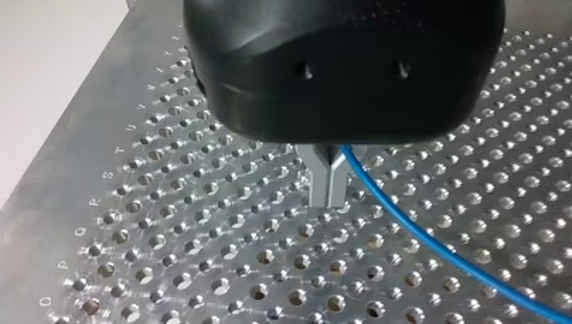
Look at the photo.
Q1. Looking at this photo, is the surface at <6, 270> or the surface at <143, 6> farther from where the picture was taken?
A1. The surface at <143, 6>.

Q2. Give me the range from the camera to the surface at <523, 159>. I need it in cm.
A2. 28.9 cm.

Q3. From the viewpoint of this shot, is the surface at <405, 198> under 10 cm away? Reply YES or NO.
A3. NO.

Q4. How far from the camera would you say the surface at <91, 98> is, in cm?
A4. 30.7 cm.

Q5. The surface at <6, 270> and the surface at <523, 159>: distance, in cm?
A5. 31.8 cm.

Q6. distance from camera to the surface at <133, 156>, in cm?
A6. 27.6 cm.

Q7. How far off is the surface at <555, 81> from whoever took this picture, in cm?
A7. 33.9 cm.

